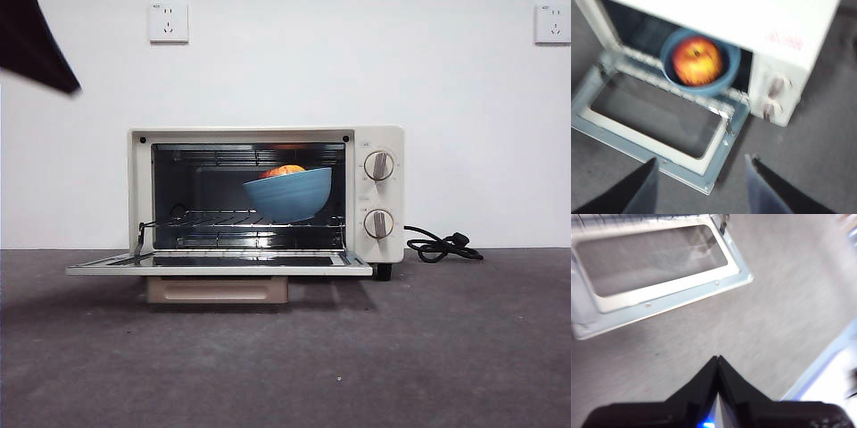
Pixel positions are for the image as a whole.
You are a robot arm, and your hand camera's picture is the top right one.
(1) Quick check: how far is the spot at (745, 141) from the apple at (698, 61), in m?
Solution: roughly 0.179 meters
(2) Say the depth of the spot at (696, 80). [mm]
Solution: roughly 453 millimeters
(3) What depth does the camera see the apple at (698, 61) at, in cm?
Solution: roughly 44.6 centimeters
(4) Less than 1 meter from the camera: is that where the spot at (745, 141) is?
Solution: yes
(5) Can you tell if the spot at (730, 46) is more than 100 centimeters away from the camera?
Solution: no
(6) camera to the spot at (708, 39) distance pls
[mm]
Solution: roughly 467 millimeters
